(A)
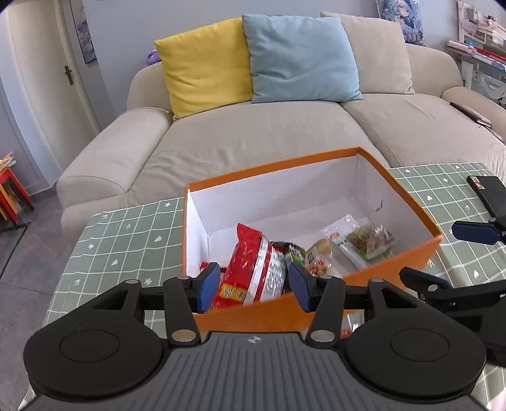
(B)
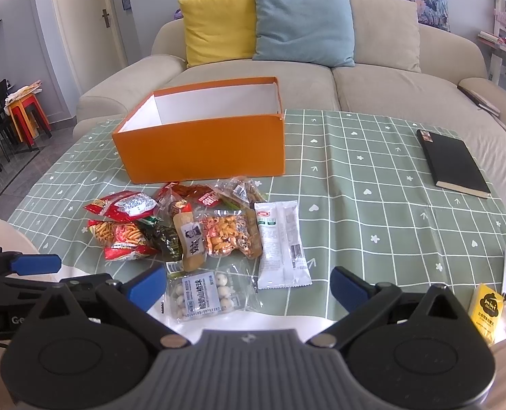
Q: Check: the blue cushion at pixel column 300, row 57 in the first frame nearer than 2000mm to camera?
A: Yep.
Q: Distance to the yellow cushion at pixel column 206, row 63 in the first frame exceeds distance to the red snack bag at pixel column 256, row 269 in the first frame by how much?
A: Approx. 542mm.
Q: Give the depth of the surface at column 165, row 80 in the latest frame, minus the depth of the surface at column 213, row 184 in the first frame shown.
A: 660mm.
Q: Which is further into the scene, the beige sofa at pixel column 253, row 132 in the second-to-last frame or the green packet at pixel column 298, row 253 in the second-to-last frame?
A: The beige sofa.
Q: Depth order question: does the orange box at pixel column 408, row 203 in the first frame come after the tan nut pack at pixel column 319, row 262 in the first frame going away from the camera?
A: Nope.
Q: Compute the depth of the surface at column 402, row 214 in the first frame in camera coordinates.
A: Approx. 279mm.
